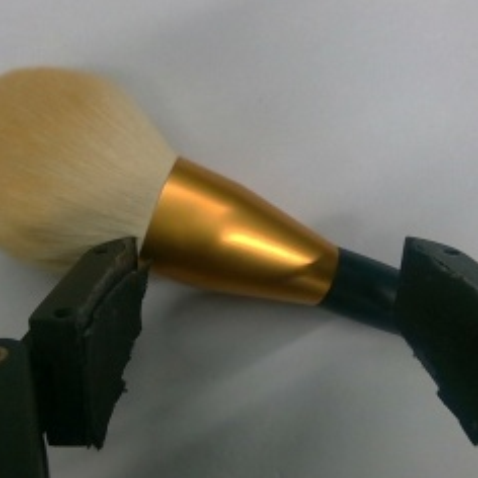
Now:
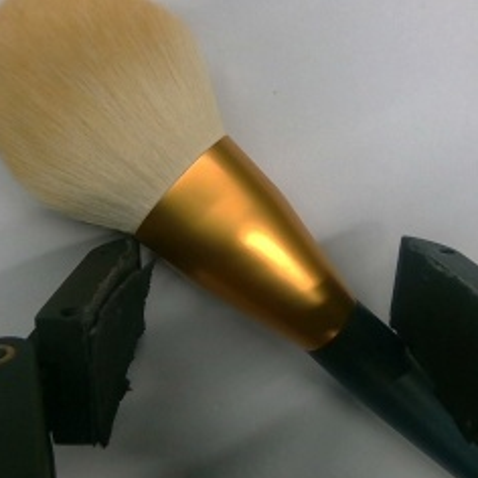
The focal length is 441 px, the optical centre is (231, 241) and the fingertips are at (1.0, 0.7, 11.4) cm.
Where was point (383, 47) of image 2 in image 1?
[353, 61]
